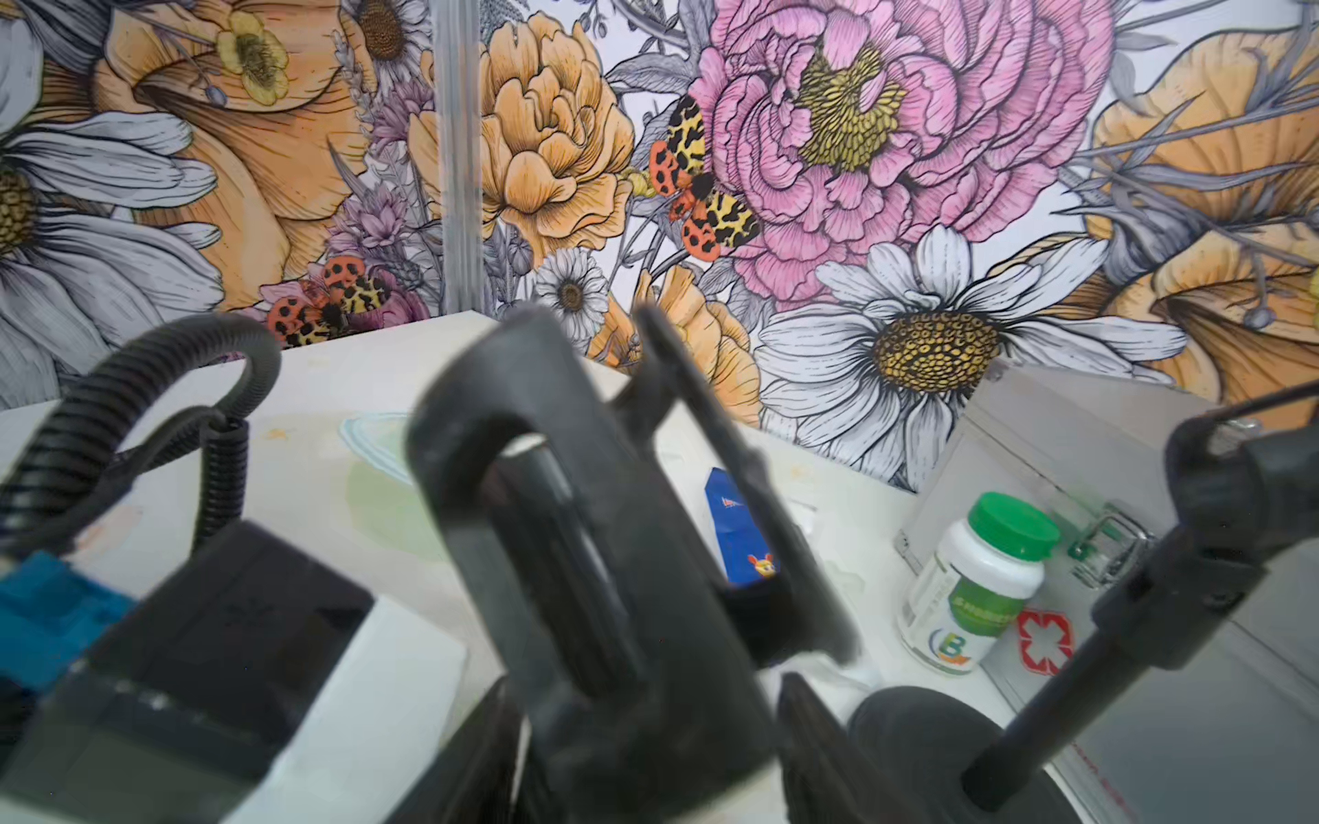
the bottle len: 4.3 in
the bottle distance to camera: 10.4 in
